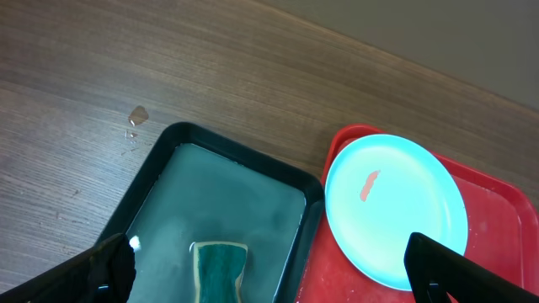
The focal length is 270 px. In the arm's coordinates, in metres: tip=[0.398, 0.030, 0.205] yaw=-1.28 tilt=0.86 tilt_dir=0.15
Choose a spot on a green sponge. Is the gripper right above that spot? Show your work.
Green sponge: at (220, 259)
Where the gripper would land: (234, 259)
Offset right in the picture: about -0.014 m
Offset up in the picture: about -0.001 m
Picture right, in the arm's axes = (cos(yaw), sin(yaw)) = (cos(-1.28), sin(-1.28)) = (0.287, -0.958)
Picture up, in the arm's axes = (-sin(yaw), cos(yaw)) = (0.958, 0.287)
Move = offset right * picture right + offset up * picture up = -0.014 * (0.287, -0.958) + (-0.001) * (0.958, 0.287) = (-0.005, 0.013) m
New position = tip + move = (0.398, 0.030) + (-0.005, 0.013) = (0.393, 0.043) m
Length of the move = sqrt((-0.005)^2 + 0.013^2) = 0.014 m
Lined up (within 0.02 m)? 0.014 < 0.02, so yes
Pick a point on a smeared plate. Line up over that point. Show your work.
Smeared plate: at (386, 172)
Where the gripper would land: (234, 259)
Offset right in the picture: about 0.192 m
Offset up in the picture: about 0.109 m
Picture right, in the arm's axes = (cos(yaw), sin(yaw)) = (cos(-1.28), sin(-1.28)) = (0.287, -0.958)
Picture up, in the arm's axes = (-sin(yaw), cos(yaw)) = (0.958, 0.287)
Move = offset right * picture right + offset up * picture up = 0.192 * (0.287, -0.958) + 0.109 * (0.958, 0.287) = (0.160, -0.153) m
New position = tip + move = (0.398, 0.030) + (0.160, -0.153) = (0.558, -0.123) m
Length of the move = sqrt(0.160^2 + (-0.153)^2) = 0.221 m
Lined up already (within 0.02 m)? 0.221 >= 0.02, so no
